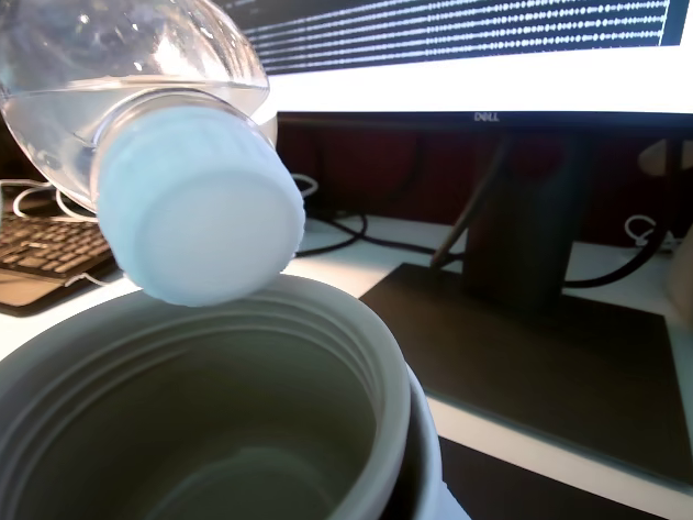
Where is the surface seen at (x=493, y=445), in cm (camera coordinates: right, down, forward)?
(7.5, 9.5, 18.2)

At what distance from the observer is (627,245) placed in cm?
43.2

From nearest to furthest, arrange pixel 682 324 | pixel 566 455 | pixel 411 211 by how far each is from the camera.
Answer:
pixel 566 455 → pixel 682 324 → pixel 411 211

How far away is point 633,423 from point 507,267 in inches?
5.34

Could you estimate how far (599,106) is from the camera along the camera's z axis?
16.9 centimetres

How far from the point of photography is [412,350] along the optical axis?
256mm

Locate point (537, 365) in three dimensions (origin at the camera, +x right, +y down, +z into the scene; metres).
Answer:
(0.124, 0.069, 0.234)

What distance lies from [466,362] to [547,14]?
19.5cm

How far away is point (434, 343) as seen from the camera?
0.857 ft

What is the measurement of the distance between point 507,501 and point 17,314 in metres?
0.461

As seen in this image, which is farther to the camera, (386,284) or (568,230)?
(386,284)

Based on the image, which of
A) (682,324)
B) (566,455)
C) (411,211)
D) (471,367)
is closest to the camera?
(566,455)

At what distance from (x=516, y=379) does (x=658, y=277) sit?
0.248 meters

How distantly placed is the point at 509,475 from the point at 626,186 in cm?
39.4

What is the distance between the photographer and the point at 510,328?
10.80 inches

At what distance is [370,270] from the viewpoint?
1.285 ft

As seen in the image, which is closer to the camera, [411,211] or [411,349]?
[411,349]

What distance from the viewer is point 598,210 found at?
437 millimetres

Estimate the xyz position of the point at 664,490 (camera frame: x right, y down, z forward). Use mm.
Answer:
(144, 104, 155)

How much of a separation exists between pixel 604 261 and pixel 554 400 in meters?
0.271

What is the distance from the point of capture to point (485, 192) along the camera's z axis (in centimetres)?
23.5

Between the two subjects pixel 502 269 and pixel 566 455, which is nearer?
pixel 566 455

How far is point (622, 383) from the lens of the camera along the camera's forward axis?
0.710 ft
